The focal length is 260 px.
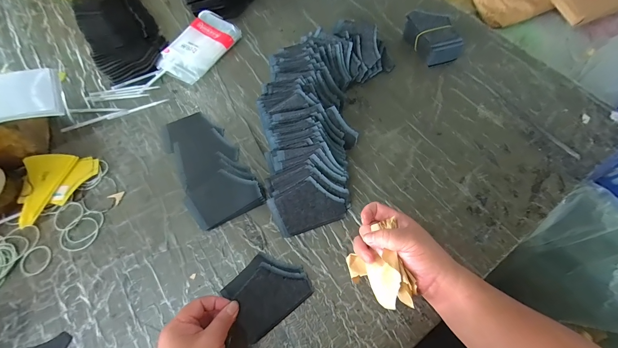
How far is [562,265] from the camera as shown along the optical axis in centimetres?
59.0

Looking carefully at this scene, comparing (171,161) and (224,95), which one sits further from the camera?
(224,95)

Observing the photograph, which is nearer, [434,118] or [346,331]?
[346,331]

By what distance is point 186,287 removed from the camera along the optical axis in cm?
36.3

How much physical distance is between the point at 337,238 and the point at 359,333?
0.401 feet

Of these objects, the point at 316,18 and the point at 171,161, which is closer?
the point at 171,161

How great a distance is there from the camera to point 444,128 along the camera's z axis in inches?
17.78

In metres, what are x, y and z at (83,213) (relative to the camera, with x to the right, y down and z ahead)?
(-0.354, 0.063, 0.409)

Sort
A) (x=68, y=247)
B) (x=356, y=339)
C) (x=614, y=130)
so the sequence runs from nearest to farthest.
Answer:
1. (x=356, y=339)
2. (x=68, y=247)
3. (x=614, y=130)

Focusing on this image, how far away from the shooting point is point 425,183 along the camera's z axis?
0.414 m

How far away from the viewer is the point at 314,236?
1.270ft

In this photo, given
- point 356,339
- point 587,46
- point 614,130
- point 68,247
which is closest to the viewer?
point 356,339

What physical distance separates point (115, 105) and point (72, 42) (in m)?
0.221

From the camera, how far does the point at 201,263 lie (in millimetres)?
377

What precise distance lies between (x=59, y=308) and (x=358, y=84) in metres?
0.583

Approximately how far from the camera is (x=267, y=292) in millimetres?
340

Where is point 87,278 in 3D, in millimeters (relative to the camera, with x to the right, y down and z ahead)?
(-315, 149, 370)

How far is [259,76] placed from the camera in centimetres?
52.6

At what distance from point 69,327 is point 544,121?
0.785m

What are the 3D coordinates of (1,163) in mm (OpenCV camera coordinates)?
(-484, -17, 409)

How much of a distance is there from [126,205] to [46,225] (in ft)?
0.382

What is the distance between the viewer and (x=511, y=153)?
430 mm

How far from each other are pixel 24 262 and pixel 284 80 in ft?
1.568
